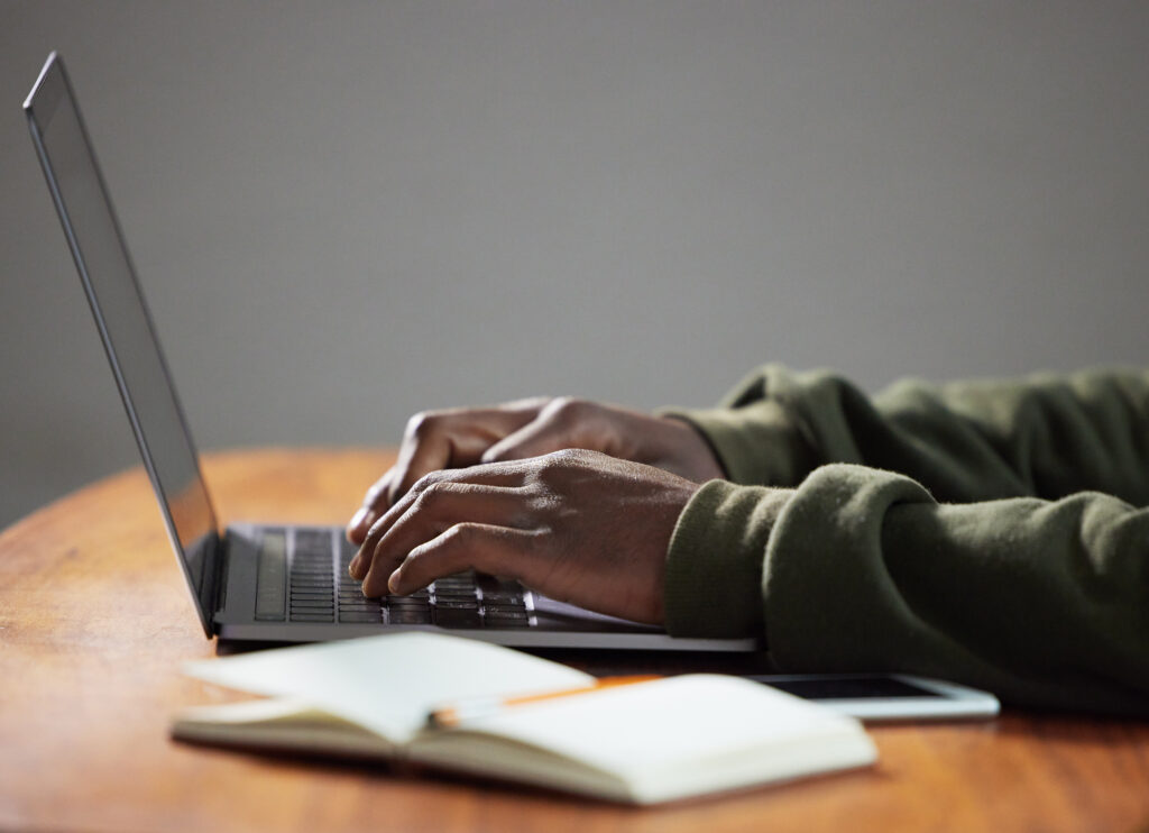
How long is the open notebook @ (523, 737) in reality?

24 cm

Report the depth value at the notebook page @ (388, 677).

69 cm

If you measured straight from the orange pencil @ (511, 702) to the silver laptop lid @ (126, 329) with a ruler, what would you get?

36 cm

